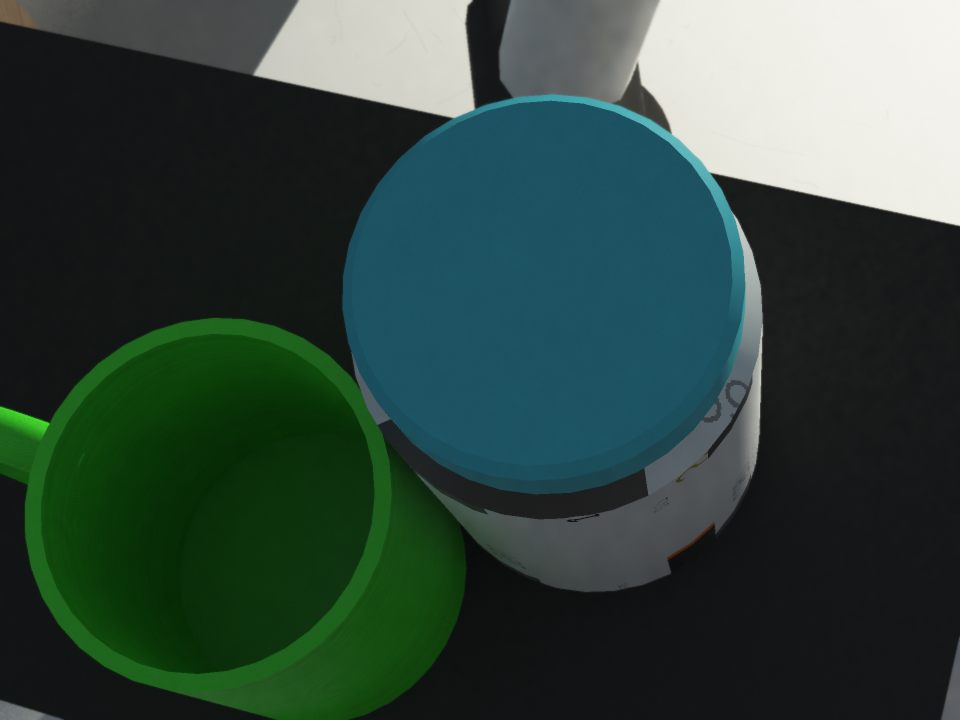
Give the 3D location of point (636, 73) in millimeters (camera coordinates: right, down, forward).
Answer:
(84, -154, 924)

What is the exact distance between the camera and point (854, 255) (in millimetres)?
383

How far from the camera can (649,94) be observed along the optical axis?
40.38 inches

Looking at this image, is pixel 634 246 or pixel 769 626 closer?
pixel 634 246

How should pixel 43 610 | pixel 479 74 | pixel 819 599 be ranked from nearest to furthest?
pixel 819 599 < pixel 43 610 < pixel 479 74

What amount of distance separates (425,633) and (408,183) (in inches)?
4.27

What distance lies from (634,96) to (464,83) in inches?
7.81

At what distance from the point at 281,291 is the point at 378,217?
12.3 cm

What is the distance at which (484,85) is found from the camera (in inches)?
36.06

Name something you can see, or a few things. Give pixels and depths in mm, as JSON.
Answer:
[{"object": "jar", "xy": [562, 337], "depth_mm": 271}]

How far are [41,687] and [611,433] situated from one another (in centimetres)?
17.8

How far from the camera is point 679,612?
367 mm

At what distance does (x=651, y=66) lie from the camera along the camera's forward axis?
1.066m

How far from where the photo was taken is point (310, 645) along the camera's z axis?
0.293 meters

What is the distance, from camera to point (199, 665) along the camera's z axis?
362mm

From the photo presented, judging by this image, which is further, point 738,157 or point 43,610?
point 738,157

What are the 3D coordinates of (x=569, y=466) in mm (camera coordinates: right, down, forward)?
(14, 16, 266)

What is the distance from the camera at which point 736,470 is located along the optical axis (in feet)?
1.074
